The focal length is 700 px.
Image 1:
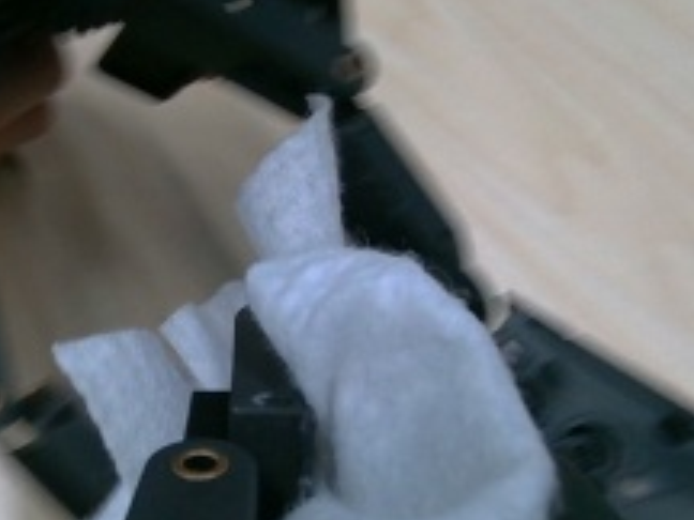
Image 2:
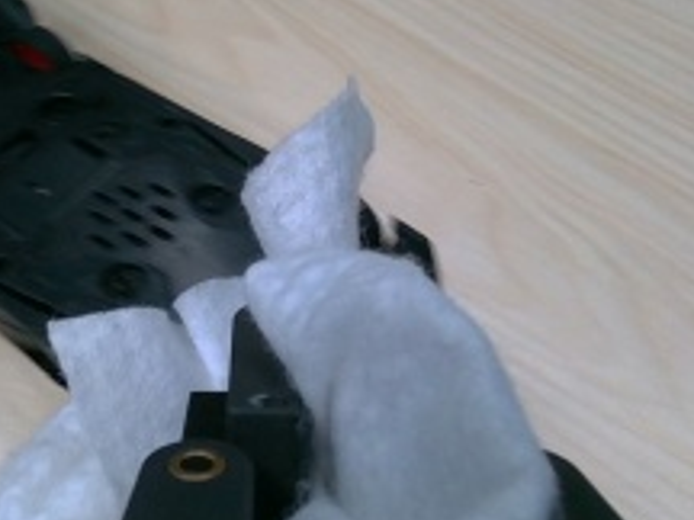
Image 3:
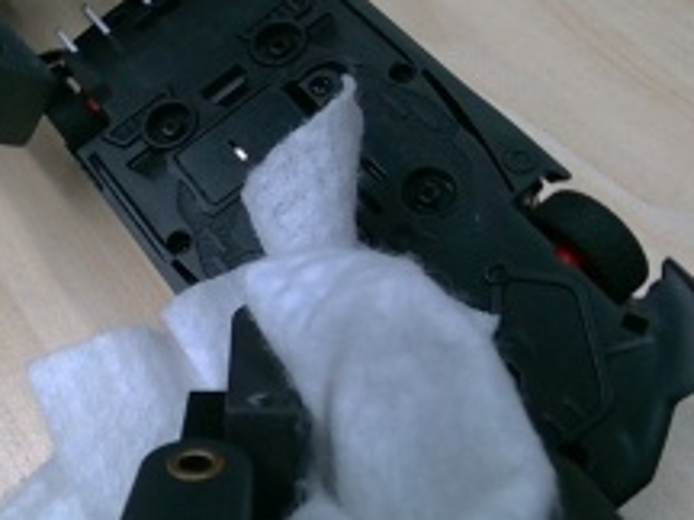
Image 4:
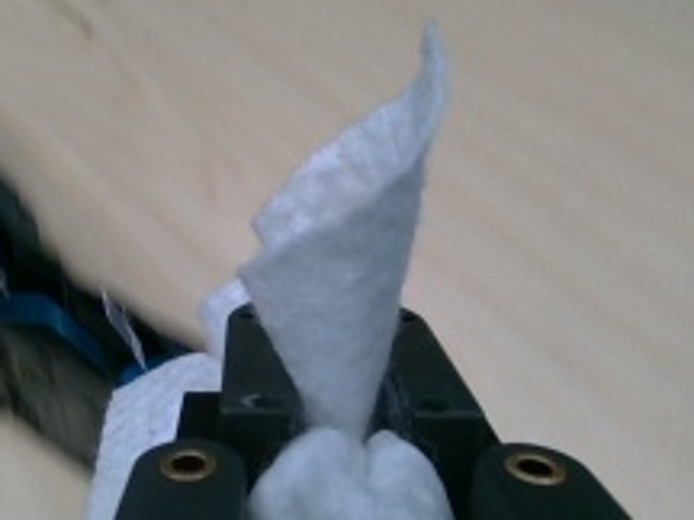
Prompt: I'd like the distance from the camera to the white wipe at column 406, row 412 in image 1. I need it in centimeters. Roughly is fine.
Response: 7

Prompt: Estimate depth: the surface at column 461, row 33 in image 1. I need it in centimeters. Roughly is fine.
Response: 24

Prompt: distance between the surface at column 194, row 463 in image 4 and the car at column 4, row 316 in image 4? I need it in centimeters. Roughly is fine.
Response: 12

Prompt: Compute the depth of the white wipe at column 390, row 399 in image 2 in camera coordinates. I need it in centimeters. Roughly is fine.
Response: 8

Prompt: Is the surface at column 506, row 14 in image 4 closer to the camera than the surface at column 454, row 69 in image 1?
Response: no

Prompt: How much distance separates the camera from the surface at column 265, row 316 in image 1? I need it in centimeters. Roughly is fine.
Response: 9

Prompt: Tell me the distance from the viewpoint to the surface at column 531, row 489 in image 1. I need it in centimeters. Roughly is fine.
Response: 7

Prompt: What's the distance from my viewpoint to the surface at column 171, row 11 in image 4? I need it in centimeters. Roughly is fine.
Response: 39

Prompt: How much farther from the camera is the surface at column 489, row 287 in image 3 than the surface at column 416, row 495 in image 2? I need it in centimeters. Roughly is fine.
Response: 3

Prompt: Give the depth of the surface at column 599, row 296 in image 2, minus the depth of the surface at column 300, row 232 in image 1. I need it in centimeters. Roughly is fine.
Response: 9

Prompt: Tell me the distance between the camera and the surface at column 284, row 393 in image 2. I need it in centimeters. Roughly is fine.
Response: 8

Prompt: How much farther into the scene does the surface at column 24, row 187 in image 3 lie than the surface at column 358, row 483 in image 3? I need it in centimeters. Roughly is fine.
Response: 11

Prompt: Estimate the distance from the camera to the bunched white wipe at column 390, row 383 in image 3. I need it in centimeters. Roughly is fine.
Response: 8

